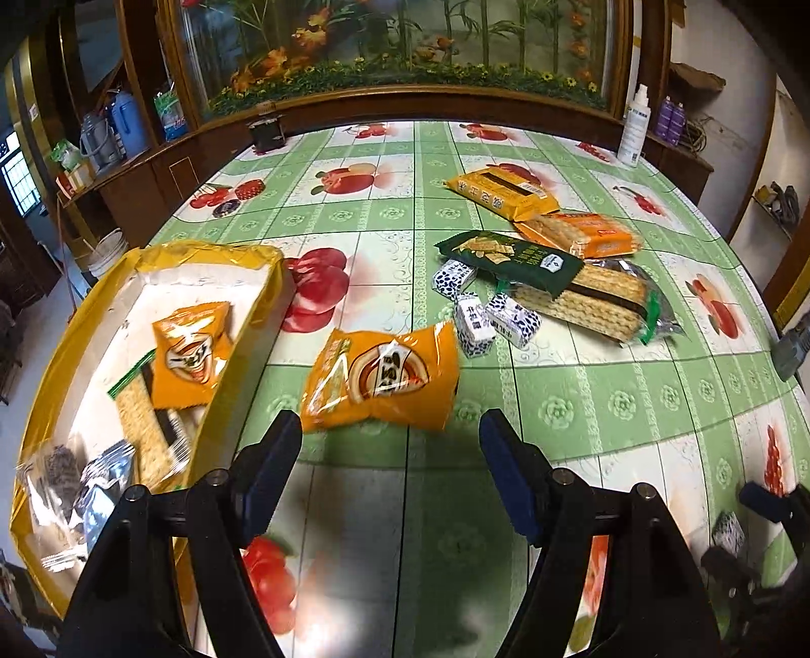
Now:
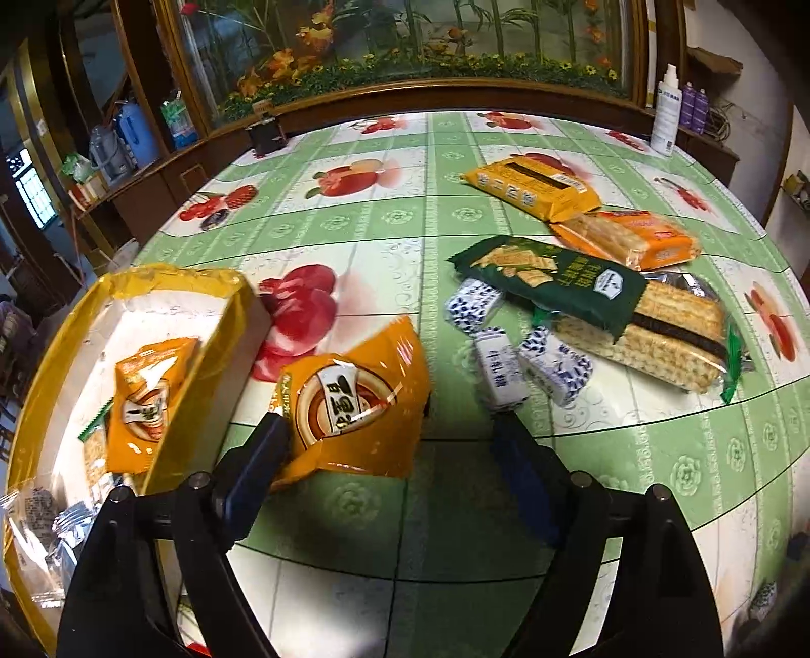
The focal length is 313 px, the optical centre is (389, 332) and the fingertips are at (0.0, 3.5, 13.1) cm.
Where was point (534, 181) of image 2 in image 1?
[503, 188]
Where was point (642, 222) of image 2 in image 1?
[589, 222]
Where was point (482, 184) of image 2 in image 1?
[461, 189]
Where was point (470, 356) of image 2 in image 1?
[452, 312]
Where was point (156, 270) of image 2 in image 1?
[189, 245]
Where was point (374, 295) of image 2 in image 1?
[377, 271]
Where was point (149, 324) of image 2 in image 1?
[174, 294]
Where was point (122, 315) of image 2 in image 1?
[144, 288]
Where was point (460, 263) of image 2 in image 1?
[443, 248]
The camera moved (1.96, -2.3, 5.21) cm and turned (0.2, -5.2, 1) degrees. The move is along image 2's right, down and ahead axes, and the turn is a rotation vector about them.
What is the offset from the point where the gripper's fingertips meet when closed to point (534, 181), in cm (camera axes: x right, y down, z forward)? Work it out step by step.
Match in image 1: (503, 188)
Lens distortion: too large to triangulate
Depth: about 20.1 cm
Right of the camera: about 11.1 cm
Down from the camera: about -11.6 cm
Offset = (right, down, depth) - fingertips = (11.1, -11.6, 20.1) - (0.0, 3.5, 13.1) = (11.1, -15.1, 7.0) cm
Would the fingertips close on that exact spot? no
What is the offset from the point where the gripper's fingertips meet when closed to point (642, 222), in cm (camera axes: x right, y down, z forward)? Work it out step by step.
Match in image 1: (589, 222)
Lens distortion: too large to triangulate
Depth: about 14.9 cm
Right of the camera: about 17.1 cm
Down from the camera: about -7.4 cm
Offset = (right, down, depth) - fingertips = (17.1, -7.4, 14.9) - (0.0, 3.5, 13.1) = (17.1, -10.9, 1.8) cm
Would the fingertips close on that exact spot? no
